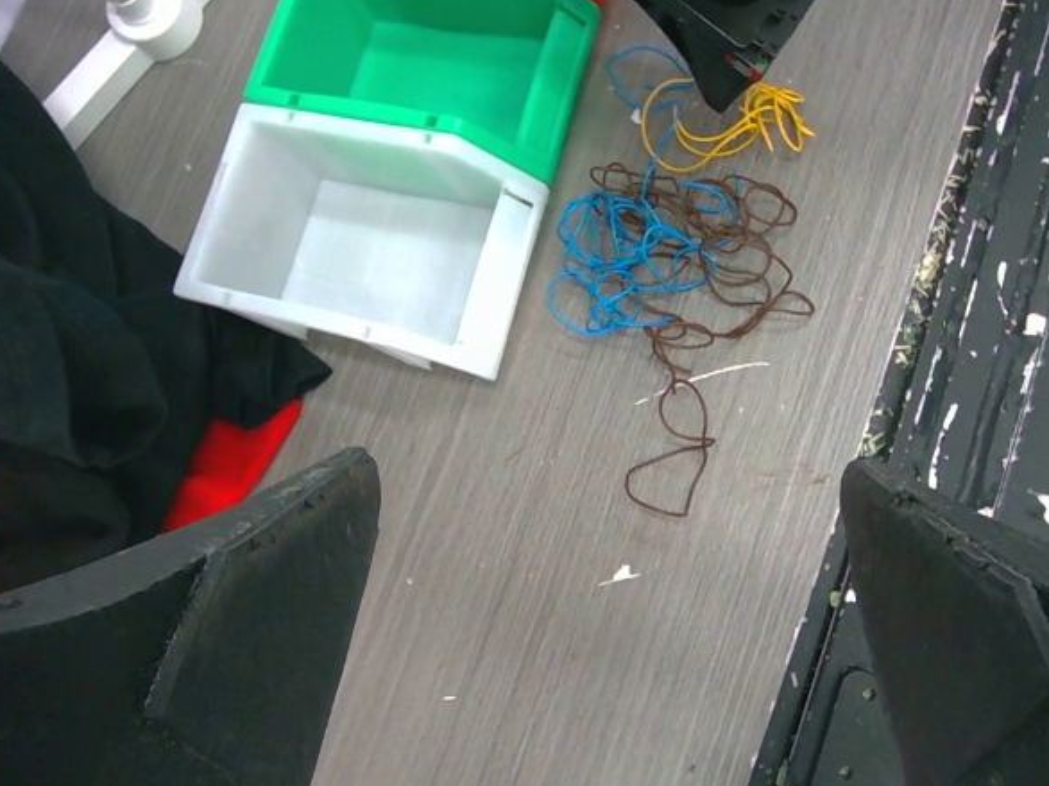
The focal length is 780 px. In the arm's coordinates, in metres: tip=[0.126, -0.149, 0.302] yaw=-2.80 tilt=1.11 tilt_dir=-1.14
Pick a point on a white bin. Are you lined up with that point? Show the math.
White bin: pixel (364, 240)
Going straight down, the gripper lands at: (709, 521)
Error right in the image: about -0.219 m
Error up in the image: about 0.182 m
Image right, in the arm's axes = (cos(yaw), sin(yaw)) = (cos(-2.80), sin(-2.80)) = (-0.942, -0.335)
Image up, in the arm's axes = (-sin(yaw), cos(yaw)) = (0.335, -0.942)
Move = error right * image right + error up * image up = -0.219 * (-0.942, -0.335) + 0.182 * (0.335, -0.942) = (0.267, -0.098) m
Target = tip + move = (0.126, -0.149) + (0.267, -0.098) = (0.393, -0.247) m
Length of the move = sqrt(0.267^2 + (-0.098)^2) = 0.284 m
Lined up (within 0.02 m)? 0.284 >= 0.02, so no
